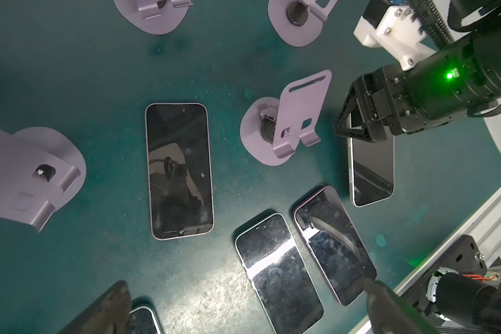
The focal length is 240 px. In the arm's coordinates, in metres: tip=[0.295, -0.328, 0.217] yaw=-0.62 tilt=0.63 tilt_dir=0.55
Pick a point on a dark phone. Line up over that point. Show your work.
Dark phone: pixel (320, 216)
Spot straight below the gripper: (198, 223)
Error right in the image ≈ 0.164 m
Error up in the image ≈ 0.003 m
Image right, in the arm's axes = (cos(yaw), sin(yaw)) = (cos(-0.62), sin(-0.62)) = (0.814, -0.581)
Image up, in the arm's axes = (-sin(yaw), cos(yaw)) = (0.581, 0.814)
Move = error right · image right + error up · image up = 0.164 · (0.814, -0.581) + 0.003 · (0.581, 0.814) = (0.135, -0.093) m
Target = tip + move = (0.295, -0.328) + (0.135, -0.093) = (0.430, -0.421) m
Length of the move = √(0.135² + (-0.093)²) = 0.164 m
Already lined up (within 0.02 m)? 0.164 ≥ 0.02, so no
